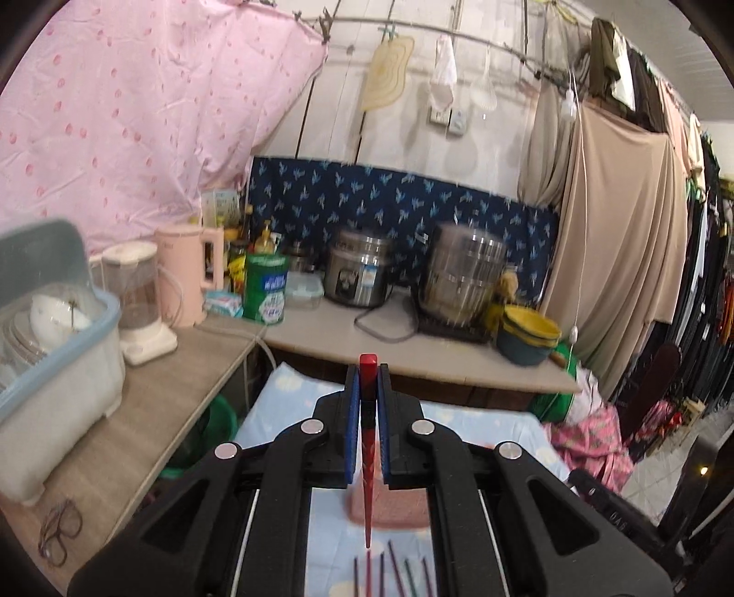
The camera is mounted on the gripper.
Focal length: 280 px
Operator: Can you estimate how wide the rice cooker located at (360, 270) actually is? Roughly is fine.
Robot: I'd say 21 centimeters.
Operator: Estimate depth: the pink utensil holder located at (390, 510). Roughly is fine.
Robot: About 30 centimeters from the camera.
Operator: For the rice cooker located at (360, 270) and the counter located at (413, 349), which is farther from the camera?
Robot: The more distant is the rice cooker.
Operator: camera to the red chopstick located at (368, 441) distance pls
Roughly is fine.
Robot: It's 12 centimeters away.
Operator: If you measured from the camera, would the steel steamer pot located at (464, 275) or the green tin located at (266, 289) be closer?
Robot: The green tin.
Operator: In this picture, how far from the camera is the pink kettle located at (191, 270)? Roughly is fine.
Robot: About 58 centimeters.
